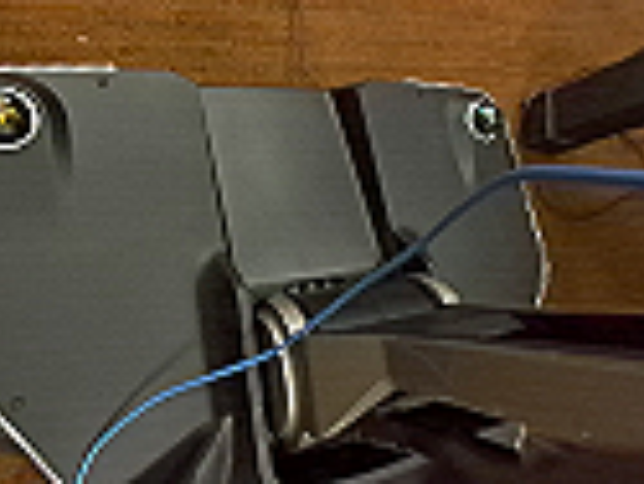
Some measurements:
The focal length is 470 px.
* **distance camera to point (23,260):** 36cm
* **point (90,368) depth from viewpoint:** 37cm
* **point (337,383) distance from lens:** 32cm
* **point (394,157) depth (from camera):** 55cm
* **camera range gap point (131,141) over point (558,399):** 23cm
* **point (311,301) distance from viewpoint:** 38cm
